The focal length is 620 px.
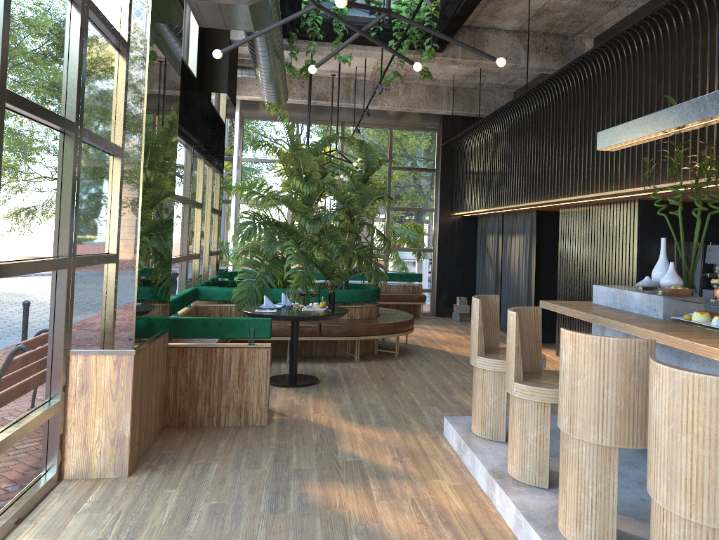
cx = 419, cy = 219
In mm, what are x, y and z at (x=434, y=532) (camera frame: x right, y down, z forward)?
(86, 1628, 3251)

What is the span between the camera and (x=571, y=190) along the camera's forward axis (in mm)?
7055

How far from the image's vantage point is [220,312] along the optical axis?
7683mm

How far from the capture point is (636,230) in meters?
6.60

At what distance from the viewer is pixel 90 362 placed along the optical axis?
12.5 feet

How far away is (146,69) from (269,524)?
278cm

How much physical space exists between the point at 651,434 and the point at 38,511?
3.17 meters

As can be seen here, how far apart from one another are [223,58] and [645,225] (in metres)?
5.45

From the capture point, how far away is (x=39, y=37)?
3357 mm

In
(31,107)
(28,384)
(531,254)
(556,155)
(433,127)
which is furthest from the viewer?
(433,127)

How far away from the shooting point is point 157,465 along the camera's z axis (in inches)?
160

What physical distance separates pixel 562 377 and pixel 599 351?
0.27 metres

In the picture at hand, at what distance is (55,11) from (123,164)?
93 centimetres

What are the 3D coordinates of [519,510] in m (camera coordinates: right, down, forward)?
(0.52, 1.50, 3.22)

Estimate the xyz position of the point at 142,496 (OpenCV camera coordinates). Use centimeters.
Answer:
(-158, 158, 356)

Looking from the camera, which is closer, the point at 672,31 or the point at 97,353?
the point at 97,353

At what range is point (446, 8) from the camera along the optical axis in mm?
6803

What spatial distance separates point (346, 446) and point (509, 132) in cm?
586

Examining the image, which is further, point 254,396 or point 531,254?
point 531,254

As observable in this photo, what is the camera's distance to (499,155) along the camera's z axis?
9665mm

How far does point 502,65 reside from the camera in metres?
3.87

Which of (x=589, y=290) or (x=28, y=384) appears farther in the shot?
(x=589, y=290)

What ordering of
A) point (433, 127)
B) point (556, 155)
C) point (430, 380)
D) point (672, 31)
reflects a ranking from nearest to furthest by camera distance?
point (672, 31) < point (430, 380) < point (556, 155) < point (433, 127)
